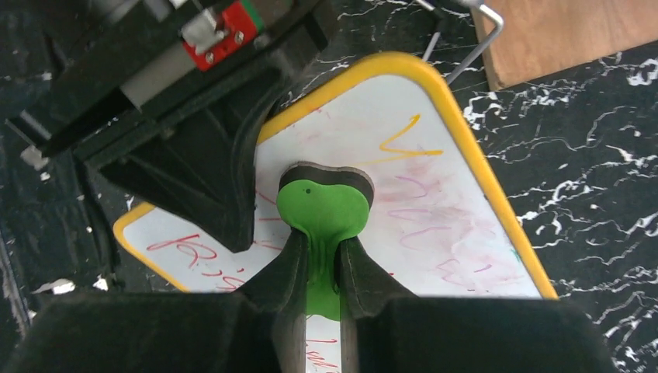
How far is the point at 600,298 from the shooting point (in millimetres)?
367

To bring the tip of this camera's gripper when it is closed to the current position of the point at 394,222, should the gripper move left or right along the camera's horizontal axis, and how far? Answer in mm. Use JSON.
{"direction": "right", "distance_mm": 36}

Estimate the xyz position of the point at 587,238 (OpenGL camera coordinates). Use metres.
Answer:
(0.277, -0.052, -0.356)

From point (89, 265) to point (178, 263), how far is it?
130 millimetres

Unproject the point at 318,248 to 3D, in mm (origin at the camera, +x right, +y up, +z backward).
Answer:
(-4, -23, -132)

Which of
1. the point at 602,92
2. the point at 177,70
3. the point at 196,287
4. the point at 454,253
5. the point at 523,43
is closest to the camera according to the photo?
the point at 177,70

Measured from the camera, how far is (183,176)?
0.14m

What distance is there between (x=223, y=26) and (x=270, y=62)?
0.044 feet

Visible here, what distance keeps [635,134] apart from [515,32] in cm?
18.3

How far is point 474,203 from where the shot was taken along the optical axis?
13.2 cm

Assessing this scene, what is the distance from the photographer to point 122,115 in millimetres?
112

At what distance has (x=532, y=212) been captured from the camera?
342 mm

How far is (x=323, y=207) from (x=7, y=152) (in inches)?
11.20

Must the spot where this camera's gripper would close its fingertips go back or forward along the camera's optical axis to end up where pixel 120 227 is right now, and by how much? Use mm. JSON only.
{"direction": "forward", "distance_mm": 47}

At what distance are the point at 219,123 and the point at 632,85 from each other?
434mm

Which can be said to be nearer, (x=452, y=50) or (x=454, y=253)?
(x=454, y=253)

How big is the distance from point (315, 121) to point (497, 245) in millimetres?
93

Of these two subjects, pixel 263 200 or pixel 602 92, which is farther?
pixel 602 92

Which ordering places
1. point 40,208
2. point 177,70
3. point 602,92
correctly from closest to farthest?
point 177,70, point 40,208, point 602,92

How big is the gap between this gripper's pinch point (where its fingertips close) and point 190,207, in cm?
5.8

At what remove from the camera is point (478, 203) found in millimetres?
131

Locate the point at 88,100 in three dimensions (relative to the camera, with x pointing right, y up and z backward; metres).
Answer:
(-0.070, 0.026, -0.096)

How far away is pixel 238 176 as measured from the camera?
0.13 m

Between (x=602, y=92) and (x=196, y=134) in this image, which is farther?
(x=602, y=92)

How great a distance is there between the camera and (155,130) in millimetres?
108

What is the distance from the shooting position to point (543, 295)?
0.507 ft

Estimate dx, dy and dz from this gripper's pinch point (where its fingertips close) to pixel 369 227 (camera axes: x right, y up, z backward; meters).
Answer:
(0.026, 0.001, -0.001)
